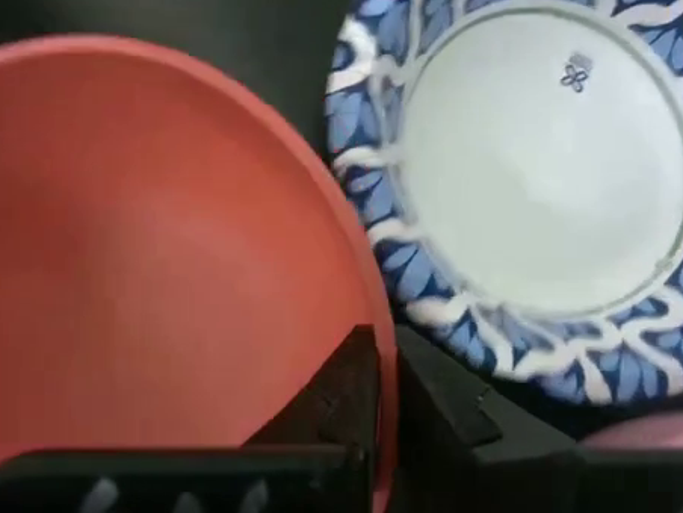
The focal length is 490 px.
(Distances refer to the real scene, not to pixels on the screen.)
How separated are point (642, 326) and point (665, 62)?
115 millimetres

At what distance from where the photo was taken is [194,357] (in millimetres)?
144

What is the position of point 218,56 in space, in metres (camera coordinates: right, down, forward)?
(-0.049, -0.079, 0.193)

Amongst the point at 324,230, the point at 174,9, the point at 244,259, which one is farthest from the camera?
the point at 174,9

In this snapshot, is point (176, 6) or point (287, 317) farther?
point (176, 6)

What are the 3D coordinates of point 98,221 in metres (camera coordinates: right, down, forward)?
(-0.070, -0.010, 0.141)

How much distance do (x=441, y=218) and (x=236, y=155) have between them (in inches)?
3.62

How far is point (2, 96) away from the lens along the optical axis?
11.3 cm

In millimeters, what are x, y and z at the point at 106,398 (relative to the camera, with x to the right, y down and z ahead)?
(-69, 42, 142)

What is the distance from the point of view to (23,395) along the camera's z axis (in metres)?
0.14

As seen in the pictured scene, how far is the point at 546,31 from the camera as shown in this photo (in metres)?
0.21

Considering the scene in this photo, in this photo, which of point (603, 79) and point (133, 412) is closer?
point (133, 412)

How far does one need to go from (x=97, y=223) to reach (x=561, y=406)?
177 millimetres

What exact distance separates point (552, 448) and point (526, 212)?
0.15 meters

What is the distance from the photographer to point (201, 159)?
0.13m

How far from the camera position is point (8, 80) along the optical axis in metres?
0.11

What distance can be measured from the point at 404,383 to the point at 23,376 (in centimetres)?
11.6

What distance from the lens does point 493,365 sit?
0.15 meters

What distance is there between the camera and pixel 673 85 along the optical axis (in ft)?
0.68

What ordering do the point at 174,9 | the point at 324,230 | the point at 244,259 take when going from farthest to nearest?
the point at 174,9 > the point at 244,259 > the point at 324,230

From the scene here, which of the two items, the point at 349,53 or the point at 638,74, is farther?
the point at 638,74

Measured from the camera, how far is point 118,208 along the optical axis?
140mm
